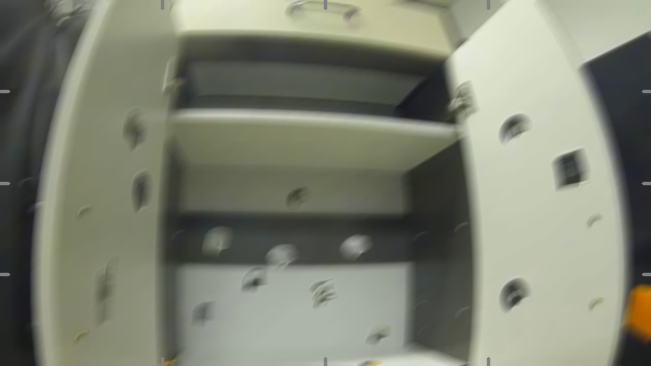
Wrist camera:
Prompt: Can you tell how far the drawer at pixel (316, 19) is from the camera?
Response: ~54.5 centimeters

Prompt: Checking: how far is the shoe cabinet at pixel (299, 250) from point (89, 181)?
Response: ~52.2 centimeters

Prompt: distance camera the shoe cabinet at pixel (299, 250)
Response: ~68.6 centimeters

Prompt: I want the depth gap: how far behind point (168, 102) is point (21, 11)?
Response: ~8.7 centimeters

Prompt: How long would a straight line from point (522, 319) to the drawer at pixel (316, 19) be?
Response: ~58.5 centimeters

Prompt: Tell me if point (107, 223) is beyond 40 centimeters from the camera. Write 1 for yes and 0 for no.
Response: 0

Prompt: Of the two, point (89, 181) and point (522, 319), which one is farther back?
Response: point (522, 319)

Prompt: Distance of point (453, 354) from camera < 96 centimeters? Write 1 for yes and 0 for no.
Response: 1

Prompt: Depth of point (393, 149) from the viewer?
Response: ~62.5 centimeters

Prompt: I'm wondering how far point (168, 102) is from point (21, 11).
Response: ~62.1 centimeters

